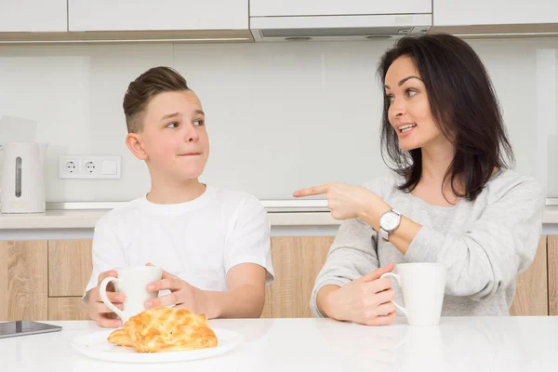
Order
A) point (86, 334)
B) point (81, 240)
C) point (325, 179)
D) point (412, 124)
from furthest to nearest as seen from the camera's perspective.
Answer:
point (325, 179) → point (81, 240) → point (412, 124) → point (86, 334)

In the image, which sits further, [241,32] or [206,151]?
[241,32]

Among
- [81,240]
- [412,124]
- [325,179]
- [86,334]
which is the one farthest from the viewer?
[325,179]

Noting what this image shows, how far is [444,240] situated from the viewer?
119cm

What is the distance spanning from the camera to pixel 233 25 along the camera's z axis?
264 cm

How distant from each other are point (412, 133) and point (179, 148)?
19.7 inches

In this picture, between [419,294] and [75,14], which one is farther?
[75,14]

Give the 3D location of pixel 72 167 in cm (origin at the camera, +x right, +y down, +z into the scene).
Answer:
(-86, -8, 296)

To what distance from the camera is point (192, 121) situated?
1592 millimetres

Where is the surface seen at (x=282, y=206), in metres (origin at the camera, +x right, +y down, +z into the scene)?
(0.01, 0.09, 2.92)

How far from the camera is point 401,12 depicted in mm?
2619

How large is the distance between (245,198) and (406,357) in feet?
2.79

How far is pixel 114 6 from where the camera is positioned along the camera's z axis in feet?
8.70

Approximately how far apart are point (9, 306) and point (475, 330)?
1884 millimetres

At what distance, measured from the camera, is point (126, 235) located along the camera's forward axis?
59.9 inches

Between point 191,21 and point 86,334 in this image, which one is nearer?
point 86,334

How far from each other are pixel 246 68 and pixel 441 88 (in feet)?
5.45

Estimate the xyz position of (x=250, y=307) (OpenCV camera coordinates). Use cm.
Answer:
(-5, 23, 137)

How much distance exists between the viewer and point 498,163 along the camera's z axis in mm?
1449

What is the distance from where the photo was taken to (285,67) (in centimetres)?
299

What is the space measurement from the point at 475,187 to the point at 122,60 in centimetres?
196

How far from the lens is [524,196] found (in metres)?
1.33

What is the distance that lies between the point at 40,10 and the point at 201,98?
2.33ft
